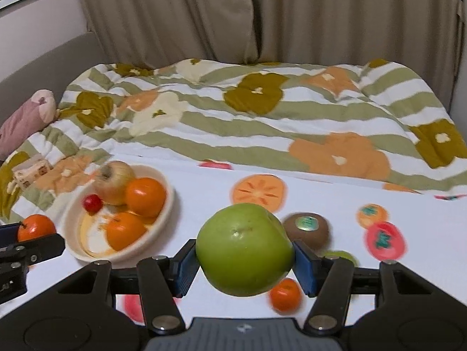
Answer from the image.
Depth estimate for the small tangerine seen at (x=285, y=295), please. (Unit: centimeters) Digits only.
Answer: 25.6
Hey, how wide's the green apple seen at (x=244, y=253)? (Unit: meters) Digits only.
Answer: 0.044
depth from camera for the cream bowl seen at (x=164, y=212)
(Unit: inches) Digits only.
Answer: 13.9
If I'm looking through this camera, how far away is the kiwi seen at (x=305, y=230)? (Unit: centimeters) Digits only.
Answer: 30.1
